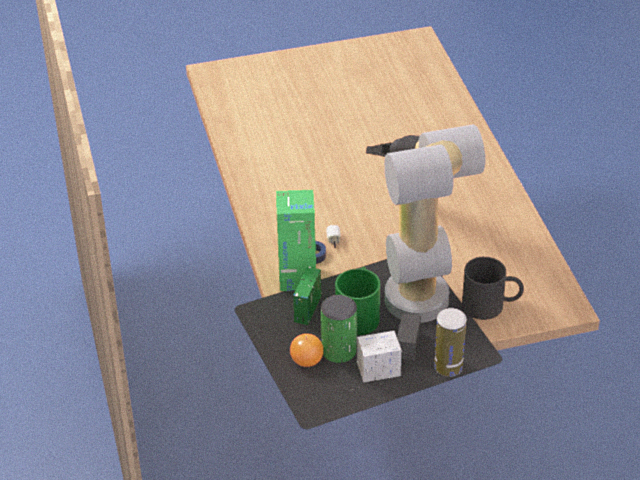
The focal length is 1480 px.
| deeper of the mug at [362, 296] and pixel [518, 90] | Pixel [518, 90]. |
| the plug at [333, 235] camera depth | 3.02 m. |
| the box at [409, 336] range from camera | 2.77 m. |
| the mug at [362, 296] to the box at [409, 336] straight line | 0.16 m. |
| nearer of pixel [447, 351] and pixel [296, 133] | Pixel [447, 351]. |
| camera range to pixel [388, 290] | 2.89 m. |
